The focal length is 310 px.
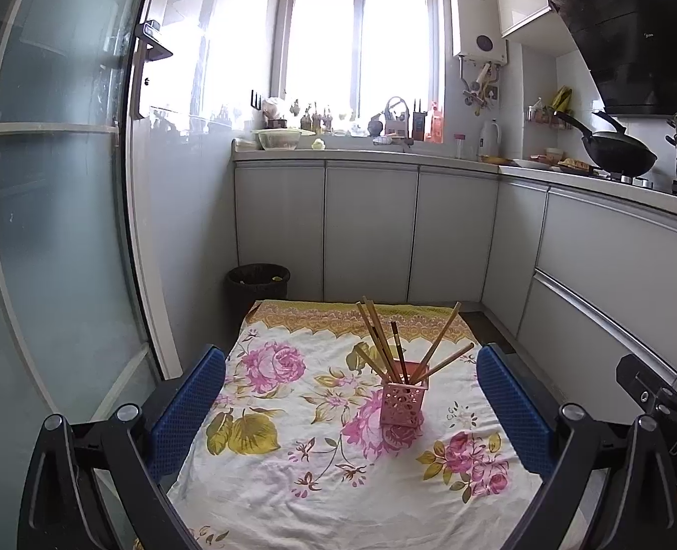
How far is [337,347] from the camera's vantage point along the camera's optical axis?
2.396 feet

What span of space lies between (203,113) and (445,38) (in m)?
1.606

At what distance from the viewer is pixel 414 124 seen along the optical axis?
1681 millimetres

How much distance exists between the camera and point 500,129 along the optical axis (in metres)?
1.555

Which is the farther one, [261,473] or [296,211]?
[296,211]

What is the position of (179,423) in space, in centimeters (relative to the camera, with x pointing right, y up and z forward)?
(-4.7, -4.4, 7.5)

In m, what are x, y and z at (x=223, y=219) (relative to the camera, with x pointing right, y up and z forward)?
(-0.463, 0.220, 1.170)

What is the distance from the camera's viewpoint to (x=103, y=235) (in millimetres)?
354

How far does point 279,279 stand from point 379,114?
4.046 ft

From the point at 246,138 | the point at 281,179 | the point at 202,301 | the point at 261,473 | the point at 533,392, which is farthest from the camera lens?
the point at 246,138

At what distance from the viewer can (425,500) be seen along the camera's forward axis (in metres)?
0.347

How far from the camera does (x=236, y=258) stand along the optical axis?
53.22 inches

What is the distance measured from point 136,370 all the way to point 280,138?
125.4cm

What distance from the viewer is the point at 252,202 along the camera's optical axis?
4.266 feet

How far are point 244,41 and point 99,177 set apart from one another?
1224mm

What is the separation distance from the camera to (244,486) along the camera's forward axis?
0.362 meters

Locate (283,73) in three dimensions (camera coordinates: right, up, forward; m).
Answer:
(-0.372, 1.291, 1.664)

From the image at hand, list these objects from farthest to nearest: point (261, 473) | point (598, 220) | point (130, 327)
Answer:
1. point (598, 220)
2. point (130, 327)
3. point (261, 473)

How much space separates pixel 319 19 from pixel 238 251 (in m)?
1.631

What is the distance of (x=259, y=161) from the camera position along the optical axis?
123.5 centimetres

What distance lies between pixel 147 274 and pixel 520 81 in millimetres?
1956

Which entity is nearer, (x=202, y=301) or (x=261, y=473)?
(x=261, y=473)

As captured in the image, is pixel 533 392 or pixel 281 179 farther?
pixel 281 179
